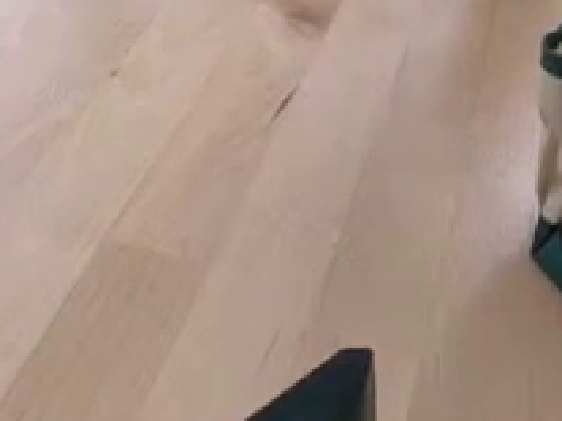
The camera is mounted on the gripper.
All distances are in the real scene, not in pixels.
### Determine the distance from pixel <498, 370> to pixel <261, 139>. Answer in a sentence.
Pixel <498, 370> and pixel <261, 139> sit about 171mm from each other.

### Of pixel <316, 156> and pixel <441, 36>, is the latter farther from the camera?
Yes

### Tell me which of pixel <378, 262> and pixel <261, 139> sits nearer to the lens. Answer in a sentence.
The nearer to the camera, of pixel <378, 262> and pixel <261, 139>, is pixel <378, 262>.

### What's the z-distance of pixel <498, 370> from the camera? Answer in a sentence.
The camera sees pixel <498, 370> at a depth of 346mm.

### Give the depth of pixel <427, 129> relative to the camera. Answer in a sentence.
As far as I can tell, pixel <427, 129> is 464mm from the camera.

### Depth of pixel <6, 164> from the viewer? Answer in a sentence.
Seen from the camera, pixel <6, 164> lies at a depth of 422mm.

